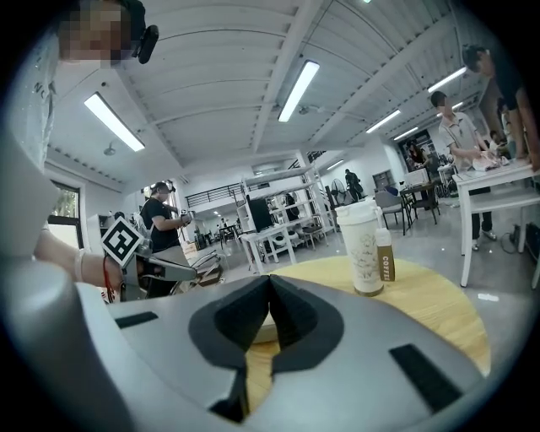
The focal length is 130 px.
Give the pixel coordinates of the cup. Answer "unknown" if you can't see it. [364, 245]
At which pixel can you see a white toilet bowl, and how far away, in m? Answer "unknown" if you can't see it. unknown
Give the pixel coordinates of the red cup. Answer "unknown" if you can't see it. unknown
